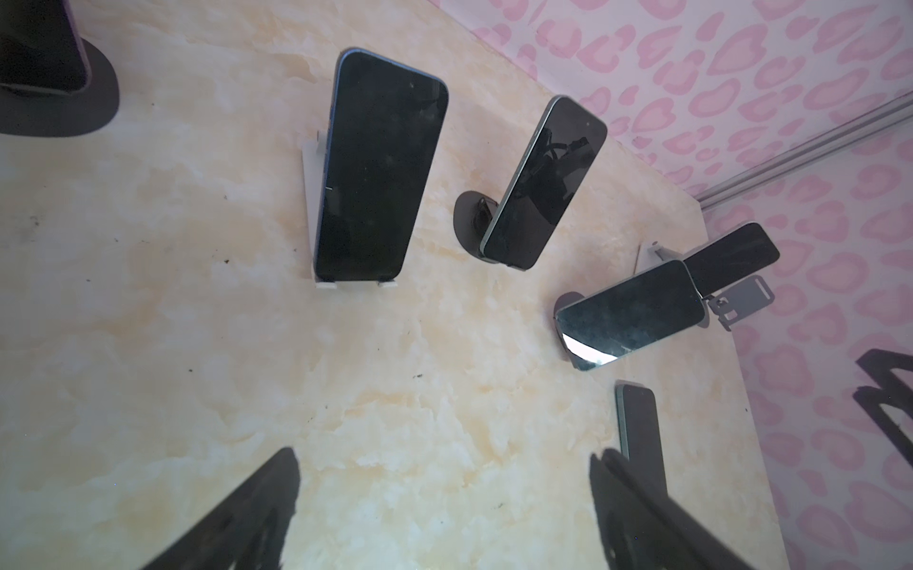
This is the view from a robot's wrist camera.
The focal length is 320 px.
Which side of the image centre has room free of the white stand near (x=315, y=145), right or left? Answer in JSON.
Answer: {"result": "right"}
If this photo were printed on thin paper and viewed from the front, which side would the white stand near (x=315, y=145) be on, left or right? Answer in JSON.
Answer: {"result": "left"}
